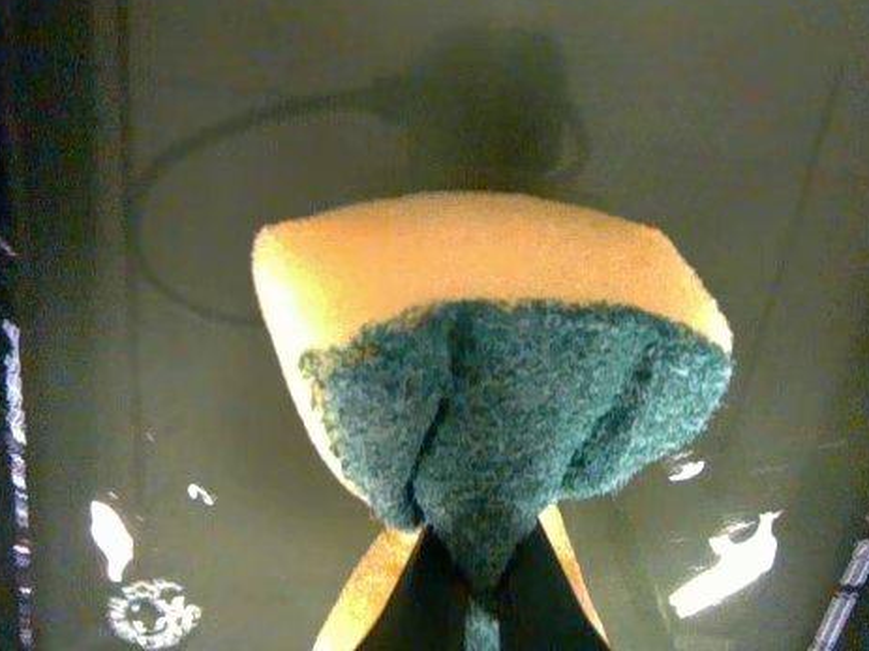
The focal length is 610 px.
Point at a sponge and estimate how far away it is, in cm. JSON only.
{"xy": [498, 325], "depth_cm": 7.3}
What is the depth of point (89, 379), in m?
0.12
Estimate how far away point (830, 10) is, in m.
0.10
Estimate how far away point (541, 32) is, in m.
0.10
